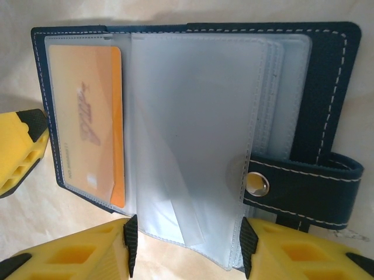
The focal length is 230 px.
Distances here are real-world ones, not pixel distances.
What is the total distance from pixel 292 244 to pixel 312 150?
32 millimetres

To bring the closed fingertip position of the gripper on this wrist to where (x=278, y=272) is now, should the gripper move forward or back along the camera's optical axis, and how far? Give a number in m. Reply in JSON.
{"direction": "back", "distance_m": 0.037}

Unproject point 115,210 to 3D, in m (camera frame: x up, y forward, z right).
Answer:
(-0.041, 0.137, -0.043)

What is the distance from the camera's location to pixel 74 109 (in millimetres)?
129

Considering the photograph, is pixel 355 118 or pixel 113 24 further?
pixel 113 24

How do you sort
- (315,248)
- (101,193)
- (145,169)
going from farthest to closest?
(101,193)
(145,169)
(315,248)

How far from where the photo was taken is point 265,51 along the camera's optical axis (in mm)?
75

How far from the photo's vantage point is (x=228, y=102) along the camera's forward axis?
84mm

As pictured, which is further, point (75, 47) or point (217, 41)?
point (75, 47)

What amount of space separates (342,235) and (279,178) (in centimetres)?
3.7

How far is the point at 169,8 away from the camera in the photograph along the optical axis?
0.317ft

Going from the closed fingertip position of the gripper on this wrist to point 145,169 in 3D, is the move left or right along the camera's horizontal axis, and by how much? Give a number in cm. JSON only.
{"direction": "left", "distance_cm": 2.1}

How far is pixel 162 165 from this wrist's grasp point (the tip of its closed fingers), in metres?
0.030

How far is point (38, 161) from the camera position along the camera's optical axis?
6.85 inches

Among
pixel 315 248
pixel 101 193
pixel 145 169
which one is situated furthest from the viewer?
pixel 101 193

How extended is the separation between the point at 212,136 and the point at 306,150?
33 millimetres

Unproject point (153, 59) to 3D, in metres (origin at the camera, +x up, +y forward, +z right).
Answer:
(0.034, 0.095, -0.014)

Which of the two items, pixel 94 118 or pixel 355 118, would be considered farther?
pixel 94 118

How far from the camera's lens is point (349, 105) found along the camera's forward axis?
2.95 inches

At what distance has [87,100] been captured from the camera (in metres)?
0.122

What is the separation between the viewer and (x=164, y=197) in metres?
0.110

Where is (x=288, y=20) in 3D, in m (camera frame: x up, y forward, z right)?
(0.042, 0.077, 0.034)

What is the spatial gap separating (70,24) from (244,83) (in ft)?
0.351

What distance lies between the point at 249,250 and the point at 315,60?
6.7cm

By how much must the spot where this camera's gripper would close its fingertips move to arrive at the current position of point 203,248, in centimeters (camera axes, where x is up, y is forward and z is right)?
(-1.5, 1.5, 0.7)

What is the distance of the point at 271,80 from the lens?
0.249ft

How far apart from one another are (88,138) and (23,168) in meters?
0.073
